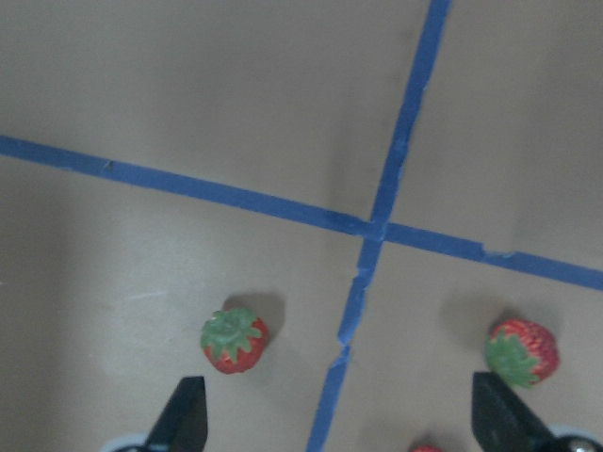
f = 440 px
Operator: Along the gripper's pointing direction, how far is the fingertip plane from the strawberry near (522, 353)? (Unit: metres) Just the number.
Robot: 0.039
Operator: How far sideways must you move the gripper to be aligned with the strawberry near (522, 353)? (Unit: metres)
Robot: right: 0.087
